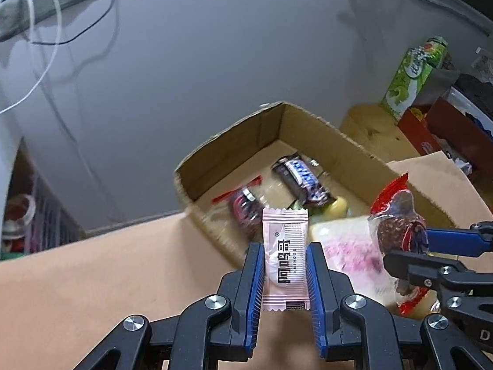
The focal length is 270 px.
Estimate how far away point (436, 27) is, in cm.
67.4
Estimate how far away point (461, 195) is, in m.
0.364
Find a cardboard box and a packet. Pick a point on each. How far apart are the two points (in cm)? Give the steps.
Cardboard box: at (245, 151), depth ≈ 31.0 cm
Packet: at (284, 226), depth ≈ 11.9 cm
Difference across the image ≈ 7.1 cm
Depth difference = 31.0 - 11.9 = 19.1 cm
Distance = sqrt(difference across the image^2 + depth difference^2) = sqrt(7.1^2 + 19.1^2) = 20.4 cm
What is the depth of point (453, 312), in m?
0.082
